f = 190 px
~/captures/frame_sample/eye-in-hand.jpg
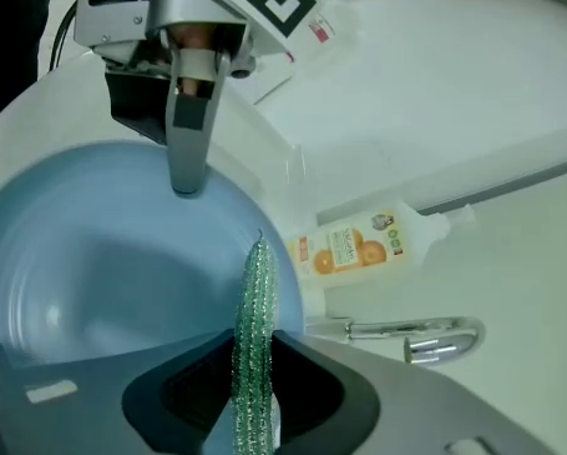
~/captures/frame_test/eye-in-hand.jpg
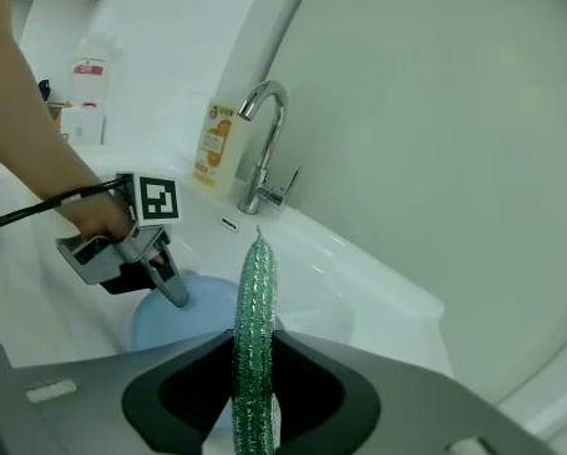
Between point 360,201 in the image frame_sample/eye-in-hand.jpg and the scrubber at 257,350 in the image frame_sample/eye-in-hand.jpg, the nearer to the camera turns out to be the scrubber at 257,350 in the image frame_sample/eye-in-hand.jpg.
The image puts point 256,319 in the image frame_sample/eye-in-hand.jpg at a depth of 9.2 cm.
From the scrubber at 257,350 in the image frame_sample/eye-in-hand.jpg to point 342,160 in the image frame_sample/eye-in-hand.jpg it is 48.1 cm.
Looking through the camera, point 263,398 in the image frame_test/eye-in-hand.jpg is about 7.5 cm away.
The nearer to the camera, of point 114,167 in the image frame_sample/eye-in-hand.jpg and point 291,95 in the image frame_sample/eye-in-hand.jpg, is point 114,167 in the image frame_sample/eye-in-hand.jpg.
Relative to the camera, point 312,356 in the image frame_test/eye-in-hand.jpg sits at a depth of 6.8 cm.
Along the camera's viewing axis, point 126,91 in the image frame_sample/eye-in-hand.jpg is 10.1 cm out.
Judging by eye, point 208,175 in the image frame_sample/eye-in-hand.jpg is 14.5 cm from the camera.
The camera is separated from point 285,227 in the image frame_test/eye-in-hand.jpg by 42.6 cm.
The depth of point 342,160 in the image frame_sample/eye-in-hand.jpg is 47.0 cm.
